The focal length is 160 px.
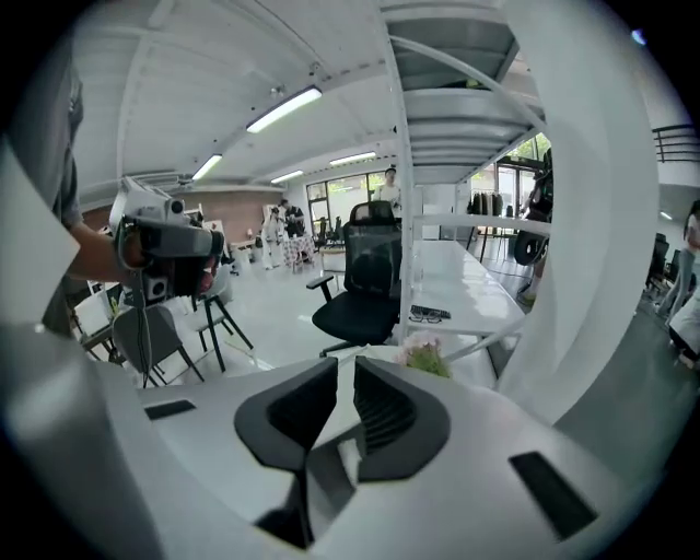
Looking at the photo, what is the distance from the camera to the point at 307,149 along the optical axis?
3241mm

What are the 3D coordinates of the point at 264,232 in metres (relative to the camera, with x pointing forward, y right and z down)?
(3.623, -2.049, -1.060)

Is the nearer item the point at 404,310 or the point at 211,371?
the point at 404,310

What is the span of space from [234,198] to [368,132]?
401.1 centimetres

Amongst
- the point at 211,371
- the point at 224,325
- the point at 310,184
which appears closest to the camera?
the point at 211,371

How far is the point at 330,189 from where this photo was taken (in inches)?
186.03

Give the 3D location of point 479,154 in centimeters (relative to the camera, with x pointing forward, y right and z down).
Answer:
(75.8, 84.1, -79.2)

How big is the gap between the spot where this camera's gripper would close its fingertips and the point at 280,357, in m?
1.511

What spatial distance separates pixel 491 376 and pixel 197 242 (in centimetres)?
134.8

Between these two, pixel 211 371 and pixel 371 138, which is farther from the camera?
pixel 371 138

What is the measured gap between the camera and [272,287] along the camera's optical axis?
9.435 feet

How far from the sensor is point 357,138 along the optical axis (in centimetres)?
301.6

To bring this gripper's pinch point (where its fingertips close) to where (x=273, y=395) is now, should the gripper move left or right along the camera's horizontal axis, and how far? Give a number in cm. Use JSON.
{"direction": "left", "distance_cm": 2.3}

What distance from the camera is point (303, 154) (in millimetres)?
3458

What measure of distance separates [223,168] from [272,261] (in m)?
2.769

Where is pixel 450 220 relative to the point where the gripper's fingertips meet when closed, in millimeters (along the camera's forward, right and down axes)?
(322, 301, -219)

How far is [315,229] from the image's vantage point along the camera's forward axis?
5161mm

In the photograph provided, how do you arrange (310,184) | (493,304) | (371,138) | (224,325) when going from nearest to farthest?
(493,304) → (224,325) → (371,138) → (310,184)

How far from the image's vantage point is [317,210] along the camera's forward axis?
4972 millimetres

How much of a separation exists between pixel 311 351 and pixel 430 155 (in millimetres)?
1804

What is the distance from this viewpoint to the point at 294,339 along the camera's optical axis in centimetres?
154.5

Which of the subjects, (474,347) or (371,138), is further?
(371,138)

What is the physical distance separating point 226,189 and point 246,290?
3.272 meters

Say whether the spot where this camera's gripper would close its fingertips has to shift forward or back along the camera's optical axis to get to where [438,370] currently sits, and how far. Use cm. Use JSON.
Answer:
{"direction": "forward", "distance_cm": 22.5}

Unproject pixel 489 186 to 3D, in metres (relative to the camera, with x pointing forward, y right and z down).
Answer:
(3.390, 3.826, -2.479)

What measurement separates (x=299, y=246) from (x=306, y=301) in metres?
1.528

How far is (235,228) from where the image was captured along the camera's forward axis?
4213 mm
